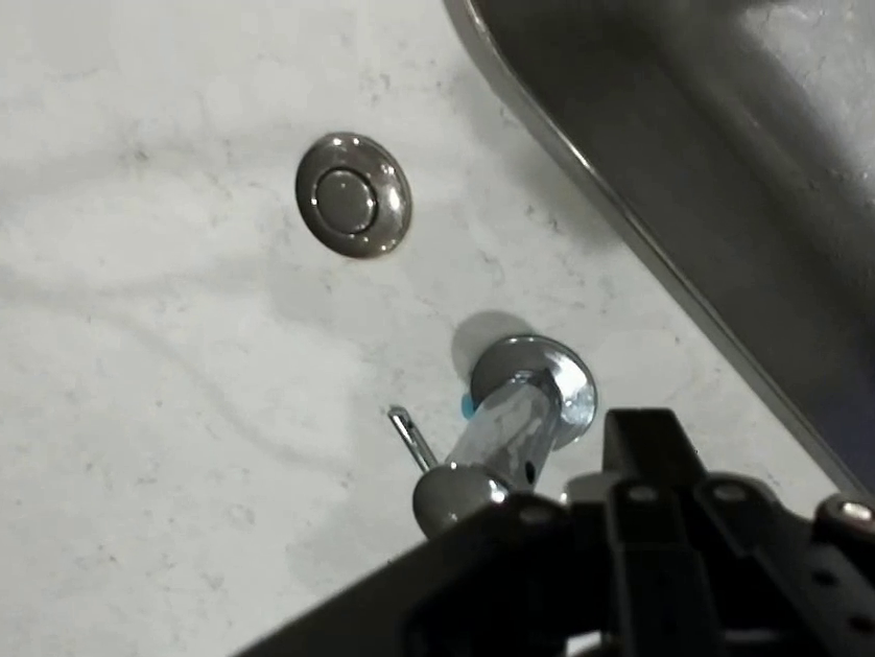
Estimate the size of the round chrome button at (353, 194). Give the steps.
Actual size ≈ 4.6 cm
Opposite edges: (353, 134), (353, 257)
Size in pixels = 257 - 134 = 123 px
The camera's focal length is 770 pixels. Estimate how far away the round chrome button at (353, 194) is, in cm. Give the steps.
Distance from the camera = focal length · actual size / size in pixels = 770 · 4.6 / 123 = 28.8 cm
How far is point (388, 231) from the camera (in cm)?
28.6
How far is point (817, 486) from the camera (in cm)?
28.6
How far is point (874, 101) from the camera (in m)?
0.44
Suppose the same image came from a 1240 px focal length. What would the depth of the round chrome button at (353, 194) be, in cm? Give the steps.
Distance from the camera = focal length · actual size / size in pixels = 1240 · 4.6 / 123 = 46.4 cm
